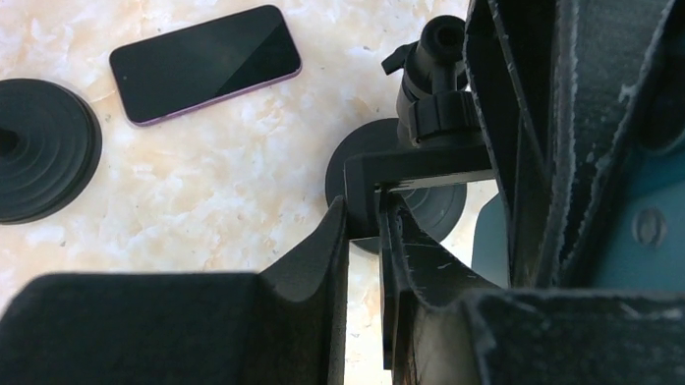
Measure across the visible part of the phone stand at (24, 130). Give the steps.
Actual span ~ 11.1 cm
Edge pixels: (24, 79), (24, 222)
Span in pixels = 222 - 79 = 143 px
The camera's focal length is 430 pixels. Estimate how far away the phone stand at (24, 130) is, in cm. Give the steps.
Distance = focal length * actual span / span in pixels = 430 * 11.1 / 143 = 33.4 cm
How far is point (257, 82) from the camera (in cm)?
35.8
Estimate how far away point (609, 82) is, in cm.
6.1
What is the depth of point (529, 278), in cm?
8.7
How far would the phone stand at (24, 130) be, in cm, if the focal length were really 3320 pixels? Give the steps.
Distance = focal length * actual span / span in pixels = 3320 * 11.1 / 143 = 257.7 cm
